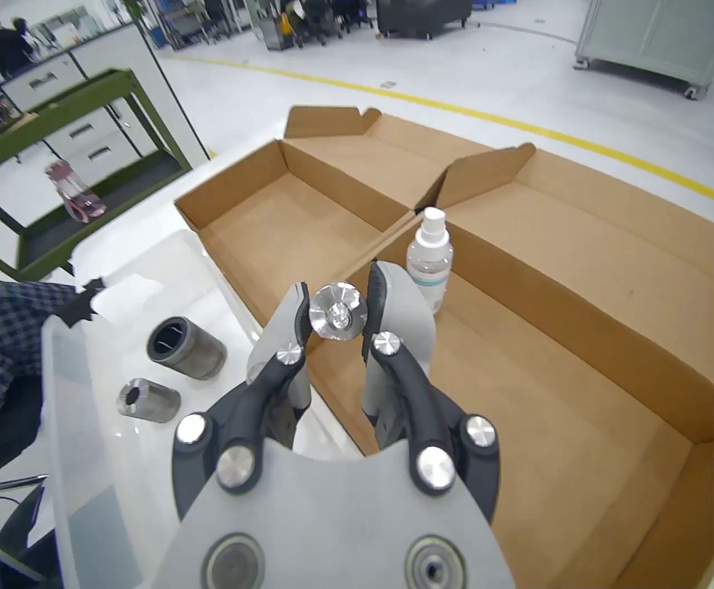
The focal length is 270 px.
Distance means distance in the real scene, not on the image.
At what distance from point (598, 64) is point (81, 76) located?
144.60 inches

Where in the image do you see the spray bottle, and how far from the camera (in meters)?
(429, 263), 0.224 meters

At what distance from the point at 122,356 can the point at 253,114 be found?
2629 mm

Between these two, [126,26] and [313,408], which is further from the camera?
[126,26]

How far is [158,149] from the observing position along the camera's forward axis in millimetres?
1118

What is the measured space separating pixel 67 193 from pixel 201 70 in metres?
4.114

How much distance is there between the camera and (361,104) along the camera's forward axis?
208.4 centimetres

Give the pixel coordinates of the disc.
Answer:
(338, 317)

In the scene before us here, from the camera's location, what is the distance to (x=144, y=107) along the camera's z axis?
2.547 ft

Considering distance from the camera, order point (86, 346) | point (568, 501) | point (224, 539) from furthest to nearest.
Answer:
point (86, 346), point (568, 501), point (224, 539)

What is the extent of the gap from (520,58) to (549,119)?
1.273 meters

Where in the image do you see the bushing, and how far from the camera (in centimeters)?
[148,399], 26.5 centimeters

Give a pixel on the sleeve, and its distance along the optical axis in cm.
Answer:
(187, 347), 26.7 cm

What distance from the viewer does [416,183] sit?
367 mm

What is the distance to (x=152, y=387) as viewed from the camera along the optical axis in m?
0.273

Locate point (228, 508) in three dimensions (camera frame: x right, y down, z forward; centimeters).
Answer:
(-2.4, 4.5, 5.1)

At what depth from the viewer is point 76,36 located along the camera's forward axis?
377.3 centimetres

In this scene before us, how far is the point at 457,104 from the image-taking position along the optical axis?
5.998 ft

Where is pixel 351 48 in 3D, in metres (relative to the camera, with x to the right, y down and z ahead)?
(0.061, -2.866, 3.127)

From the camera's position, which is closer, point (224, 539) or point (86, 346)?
point (224, 539)

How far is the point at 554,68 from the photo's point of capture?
2017 millimetres
